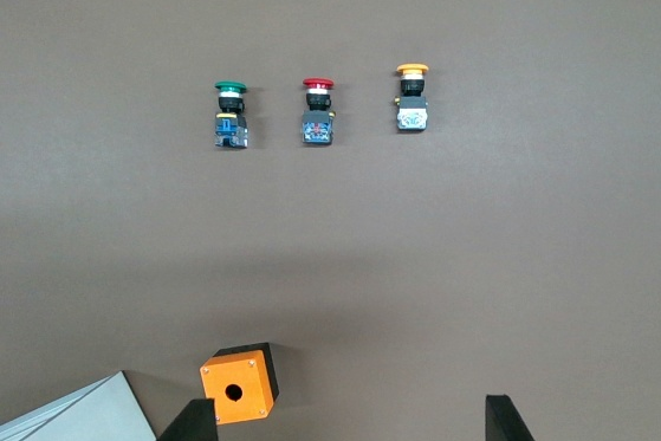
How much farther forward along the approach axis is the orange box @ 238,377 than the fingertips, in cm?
38.8
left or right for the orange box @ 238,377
left
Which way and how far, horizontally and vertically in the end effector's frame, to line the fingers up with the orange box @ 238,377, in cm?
16.3 to the left, 15.9 down
